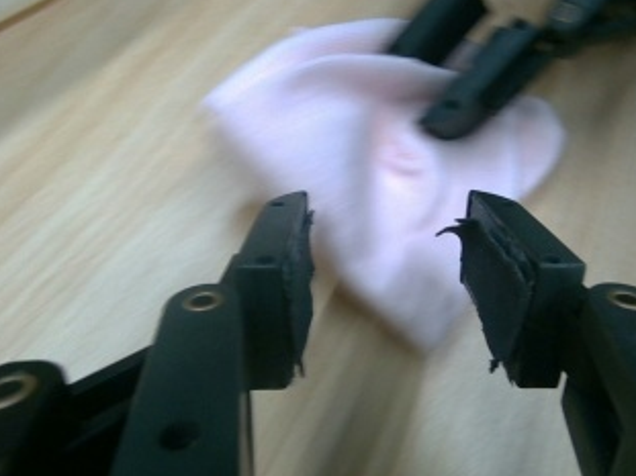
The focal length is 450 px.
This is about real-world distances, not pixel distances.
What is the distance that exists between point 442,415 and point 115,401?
77mm

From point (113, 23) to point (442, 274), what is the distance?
0.16 meters

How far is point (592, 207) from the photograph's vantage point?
145mm

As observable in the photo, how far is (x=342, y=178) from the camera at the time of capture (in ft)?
0.36

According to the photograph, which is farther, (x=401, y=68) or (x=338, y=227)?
(x=401, y=68)

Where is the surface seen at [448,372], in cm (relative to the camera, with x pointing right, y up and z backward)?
(3.5, -3.6, -11.5)

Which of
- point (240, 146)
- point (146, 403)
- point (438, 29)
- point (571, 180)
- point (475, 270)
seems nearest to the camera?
point (146, 403)

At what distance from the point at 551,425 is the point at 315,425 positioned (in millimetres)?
61

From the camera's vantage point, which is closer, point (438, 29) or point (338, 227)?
point (338, 227)

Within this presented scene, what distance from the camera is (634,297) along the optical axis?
0.208ft

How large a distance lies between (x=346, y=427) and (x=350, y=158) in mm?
66

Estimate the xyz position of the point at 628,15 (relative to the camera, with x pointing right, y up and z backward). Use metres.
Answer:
(0.086, 0.062, -0.115)

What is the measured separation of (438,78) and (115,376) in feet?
0.38

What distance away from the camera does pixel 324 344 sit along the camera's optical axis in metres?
0.12

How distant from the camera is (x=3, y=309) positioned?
4.69 inches

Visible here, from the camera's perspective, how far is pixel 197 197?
139 mm

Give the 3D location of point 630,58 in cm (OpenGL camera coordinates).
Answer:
(14.1, 8.1, -18.7)

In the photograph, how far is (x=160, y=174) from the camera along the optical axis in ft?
0.47

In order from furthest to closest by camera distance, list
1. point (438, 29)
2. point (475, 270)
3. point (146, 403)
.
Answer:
point (438, 29) → point (475, 270) → point (146, 403)

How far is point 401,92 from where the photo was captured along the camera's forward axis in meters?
0.13

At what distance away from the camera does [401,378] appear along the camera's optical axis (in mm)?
114

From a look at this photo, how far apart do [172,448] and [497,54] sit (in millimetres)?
126

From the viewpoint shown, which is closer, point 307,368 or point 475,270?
point 475,270
